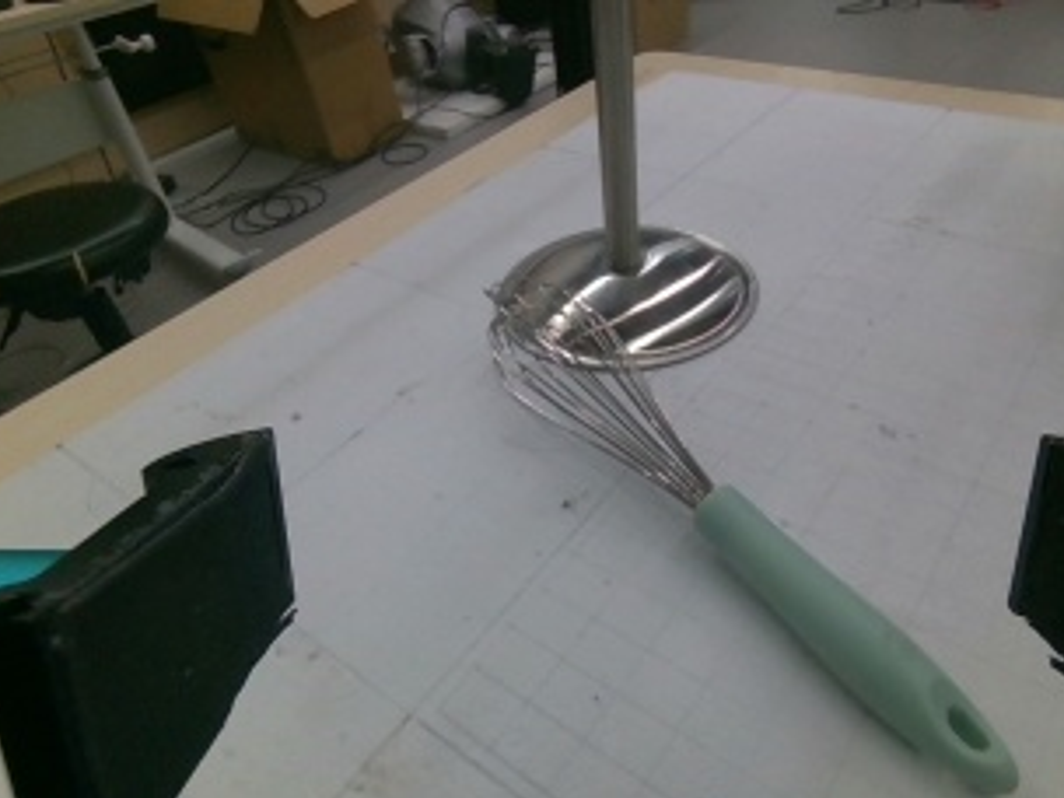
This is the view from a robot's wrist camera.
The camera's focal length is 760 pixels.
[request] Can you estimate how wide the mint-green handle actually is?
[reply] Roughly 2.4 centimeters.
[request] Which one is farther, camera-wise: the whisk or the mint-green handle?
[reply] The whisk.
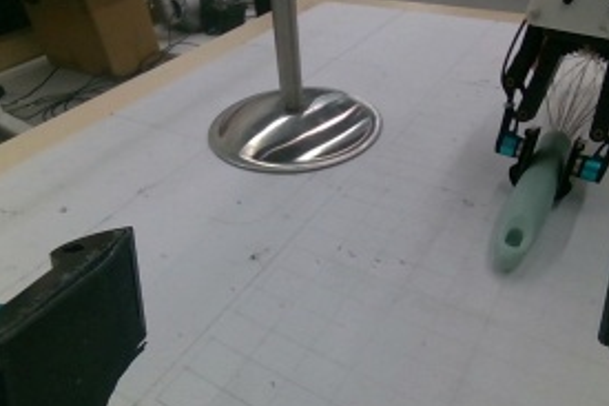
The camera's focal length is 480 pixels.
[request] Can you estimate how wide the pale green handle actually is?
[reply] Roughly 2.4 centimeters.
